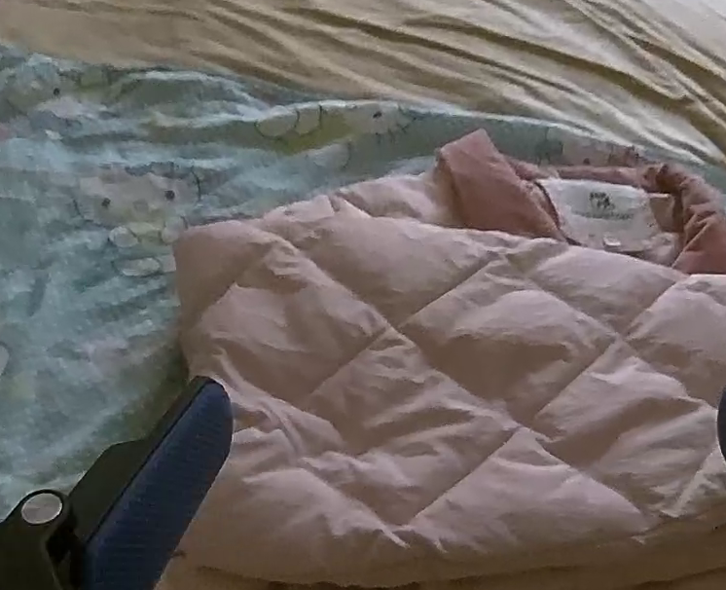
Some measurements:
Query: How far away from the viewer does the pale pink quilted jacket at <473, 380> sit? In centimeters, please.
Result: 25.8cm
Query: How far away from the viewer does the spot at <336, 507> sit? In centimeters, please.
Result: 21.8cm
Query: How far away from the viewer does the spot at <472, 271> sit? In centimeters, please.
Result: 29.5cm
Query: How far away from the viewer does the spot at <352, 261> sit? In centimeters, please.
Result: 29.2cm
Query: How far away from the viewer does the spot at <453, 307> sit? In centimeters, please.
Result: 27.9cm
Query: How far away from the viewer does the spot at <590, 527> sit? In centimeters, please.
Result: 21.1cm
